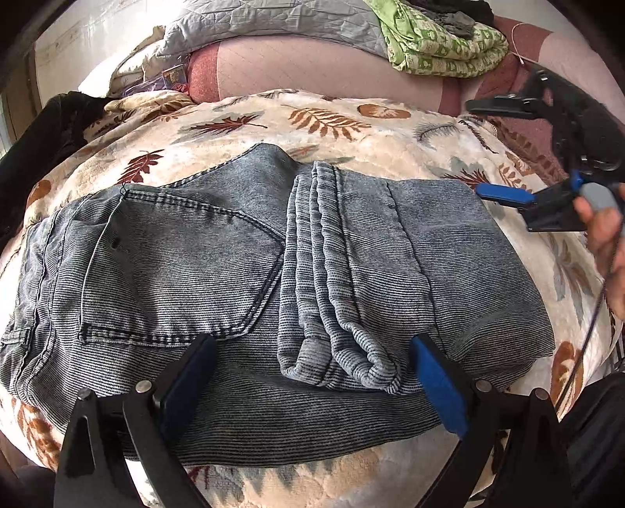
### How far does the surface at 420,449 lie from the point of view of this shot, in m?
0.092 m

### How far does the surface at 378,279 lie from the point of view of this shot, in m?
0.127 m

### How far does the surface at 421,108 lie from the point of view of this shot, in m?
0.527 m

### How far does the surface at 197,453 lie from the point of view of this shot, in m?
0.065 m

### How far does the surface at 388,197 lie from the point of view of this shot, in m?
0.181 m

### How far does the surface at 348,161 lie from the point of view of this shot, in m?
0.254 m

